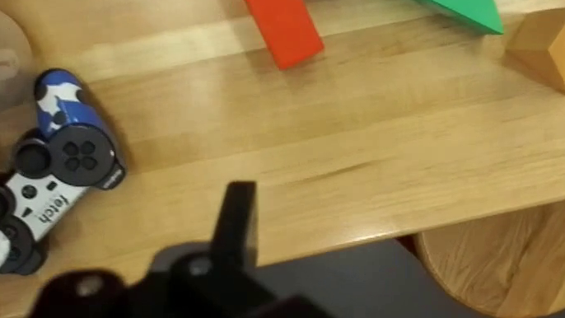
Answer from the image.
The camera sees the table at (x=361, y=131) at a depth of 494 millimetres.
In this image, the depth of the controller at (x=42, y=194) is roughly 446 millimetres.
Point (x=378, y=312) is at a depth of 1576 millimetres.
The orange block at (x=555, y=49) appears at a camera distance of 420 millimetres.
Of point (x=52, y=124) and point (x=530, y=173), the one nearer the lens is point (x=52, y=124).
Measured from the camera, point (x=534, y=72) is 488 millimetres away.
